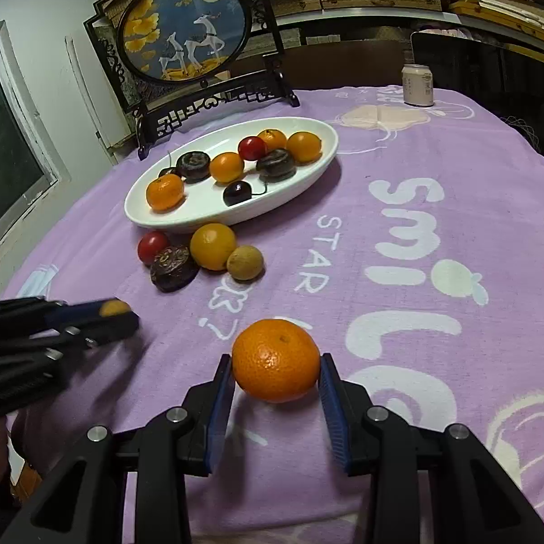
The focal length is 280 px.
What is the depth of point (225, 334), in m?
0.172
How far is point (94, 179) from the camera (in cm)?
117.1
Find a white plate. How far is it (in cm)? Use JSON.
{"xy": [203, 205], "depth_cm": 27.2}
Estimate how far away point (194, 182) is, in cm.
31.6
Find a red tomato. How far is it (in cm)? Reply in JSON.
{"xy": [153, 242], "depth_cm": 22.1}
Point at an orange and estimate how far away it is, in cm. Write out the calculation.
Position in the image: (276, 358)
Endpoints: (232, 361), (319, 361)
Span in pixels = 319 − 232 = 87 px
Physical span ≈ 3.5 cm
Depth = focal length × physical span ÷ span in pixels = 280 × 3.5 ÷ 87 = 11.3 cm
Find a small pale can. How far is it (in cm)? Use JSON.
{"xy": [416, 75], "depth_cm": 35.8}
